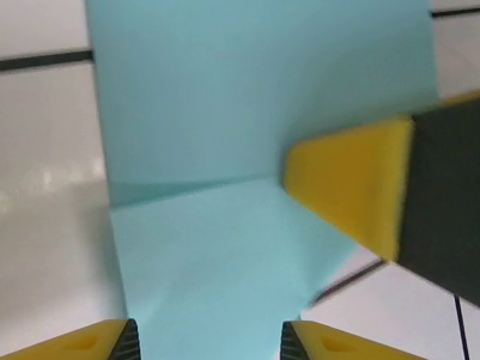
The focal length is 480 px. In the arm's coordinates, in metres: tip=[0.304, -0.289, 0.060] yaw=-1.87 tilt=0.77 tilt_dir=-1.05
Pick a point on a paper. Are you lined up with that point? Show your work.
Paper: at (223, 262)
Going straight down, the gripper lands at: (111, 298)
Error right in the image ≈ 0.038 m
Error up in the image ≈ 0.008 m
Image right, in the arm's axes = (cos(yaw), sin(yaw)) = (cos(-1.87), sin(-1.87)) = (-0.295, -0.956)
Image up, in the arm's axes = (-sin(yaw), cos(yaw)) = (0.956, -0.295)
Move = error right * image right + error up * image up = 0.038 * (-0.295, -0.956) + 0.008 * (0.956, -0.295) = (-0.004, -0.039) m
Goal = tip + move = (0.304, -0.289) + (-0.004, -0.039) = (0.300, -0.328) m
Distance to move = sqrt((-0.004)^2 + (-0.039)^2) = 0.039 m
Lined up (within 0.02 m)? 0.039 >= 0.02, so no
